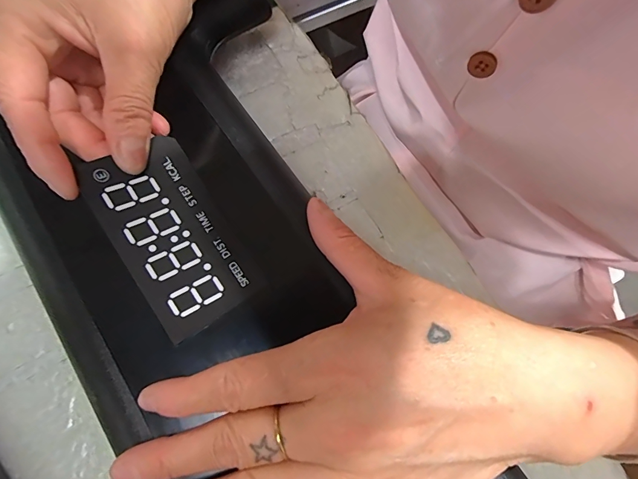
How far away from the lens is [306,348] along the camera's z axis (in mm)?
139

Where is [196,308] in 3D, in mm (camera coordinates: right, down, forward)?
(-56, 31, 176)

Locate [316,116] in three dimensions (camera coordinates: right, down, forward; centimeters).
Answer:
(-0.2, -8.5, 26.8)

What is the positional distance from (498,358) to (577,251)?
0.494ft

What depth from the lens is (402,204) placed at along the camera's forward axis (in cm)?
25.3

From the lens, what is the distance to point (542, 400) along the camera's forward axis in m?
0.132

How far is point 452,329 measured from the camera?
142 mm

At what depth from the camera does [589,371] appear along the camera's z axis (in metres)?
0.138

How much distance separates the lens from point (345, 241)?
176 mm

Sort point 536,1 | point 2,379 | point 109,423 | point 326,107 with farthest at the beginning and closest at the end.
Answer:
point 326,107 → point 2,379 → point 109,423 → point 536,1

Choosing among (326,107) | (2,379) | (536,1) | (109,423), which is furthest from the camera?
(326,107)

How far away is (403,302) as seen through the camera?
0.153 m

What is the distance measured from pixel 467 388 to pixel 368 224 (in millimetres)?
129

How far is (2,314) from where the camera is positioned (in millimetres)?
224

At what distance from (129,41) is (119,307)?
0.116m

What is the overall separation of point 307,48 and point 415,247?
0.568 ft

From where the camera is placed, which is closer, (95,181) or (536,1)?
(536,1)

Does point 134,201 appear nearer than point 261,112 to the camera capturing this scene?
Yes

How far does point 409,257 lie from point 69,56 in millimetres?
205

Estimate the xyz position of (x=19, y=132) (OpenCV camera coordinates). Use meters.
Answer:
(-0.121, -0.043, 0.157)

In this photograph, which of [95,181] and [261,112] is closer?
[95,181]

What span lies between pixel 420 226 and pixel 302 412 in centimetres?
15.0

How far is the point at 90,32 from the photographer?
16.5cm
